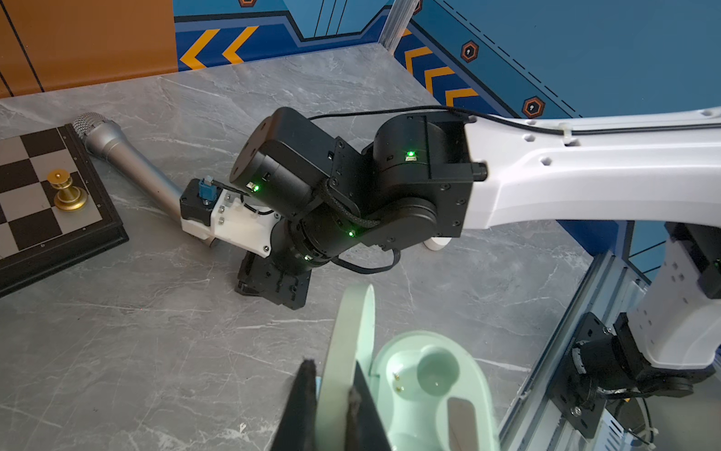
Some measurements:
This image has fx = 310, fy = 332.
Prompt: For the log: distance between the open charging case at column 486, row 407 and the spot at column 435, row 262 in cm? Reply in plain English.
Response: The vector from the open charging case at column 486, row 407 to the spot at column 435, row 262 has a length of 42.8 cm.

Prompt: For the log: distance between the spot at column 308, row 312 and the spot at column 40, row 335 in cm? Reply in plain English.
Response: The vector from the spot at column 308, row 312 to the spot at column 40, row 335 has a length of 27.3 cm.

Prompt: For the log: distance between the spot at column 529, row 74 and the spot at column 677, row 97 in cm? Reply in plain English.
Response: The vector from the spot at column 529, row 74 to the spot at column 677, row 97 has a length of 23.7 cm.

Prompt: For the log: distance between the spot at column 2, row 272 and the spot at column 278, row 10 in cm? Reply in plain English.
Response: The vector from the spot at column 2, row 272 to the spot at column 278, row 10 has a length of 57.8 cm.

Prompt: whether the open charging case at column 486, row 407 is farther from the viewer than the spot at column 308, row 312
Reply YES or NO.
Response: NO

Prompt: Looking at this photo, is the spot at column 40, row 335 farther from the camera than the spot at column 435, row 262? Reply YES or NO.
Response: NO

Prompt: If I'm looking through this camera, how far away is the spot at column 2, row 272 in cm? Reply in plain English.
Response: The spot at column 2, row 272 has a depth from the camera of 26.5 cm.

